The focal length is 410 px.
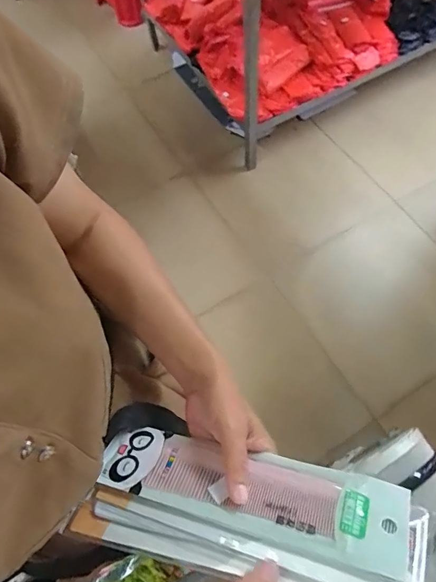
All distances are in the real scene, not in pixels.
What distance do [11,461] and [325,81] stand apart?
1.692 meters

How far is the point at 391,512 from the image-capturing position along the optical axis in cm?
28.5

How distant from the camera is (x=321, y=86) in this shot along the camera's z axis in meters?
1.577

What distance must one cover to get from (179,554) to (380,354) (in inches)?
47.31

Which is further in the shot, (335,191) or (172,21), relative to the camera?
(172,21)

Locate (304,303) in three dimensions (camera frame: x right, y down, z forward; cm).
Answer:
(30.4, 4.5, 144.6)

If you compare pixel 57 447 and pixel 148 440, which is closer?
pixel 57 447

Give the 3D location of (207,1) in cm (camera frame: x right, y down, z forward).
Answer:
(-4.5, -128.3, 188.7)

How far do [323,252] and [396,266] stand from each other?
0.263 m

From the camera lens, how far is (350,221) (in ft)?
4.990

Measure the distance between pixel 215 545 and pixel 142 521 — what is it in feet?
0.207

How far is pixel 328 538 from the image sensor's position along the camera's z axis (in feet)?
0.911

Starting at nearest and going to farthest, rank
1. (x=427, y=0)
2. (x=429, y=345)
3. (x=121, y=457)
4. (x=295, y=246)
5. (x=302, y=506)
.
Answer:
(x=302, y=506)
(x=121, y=457)
(x=429, y=345)
(x=295, y=246)
(x=427, y=0)

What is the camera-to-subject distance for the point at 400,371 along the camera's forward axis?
133.4 cm

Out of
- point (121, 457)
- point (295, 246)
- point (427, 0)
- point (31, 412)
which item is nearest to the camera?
point (31, 412)

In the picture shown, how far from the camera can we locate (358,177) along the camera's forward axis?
5.269ft

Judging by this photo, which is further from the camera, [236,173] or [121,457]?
[236,173]

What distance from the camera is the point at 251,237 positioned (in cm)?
155.3

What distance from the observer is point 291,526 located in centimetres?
28.8

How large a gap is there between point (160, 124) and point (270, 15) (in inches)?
25.59

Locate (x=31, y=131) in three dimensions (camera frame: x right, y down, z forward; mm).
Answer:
(-105, -90, 240)

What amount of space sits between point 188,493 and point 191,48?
5.938ft

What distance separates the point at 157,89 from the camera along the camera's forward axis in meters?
1.961
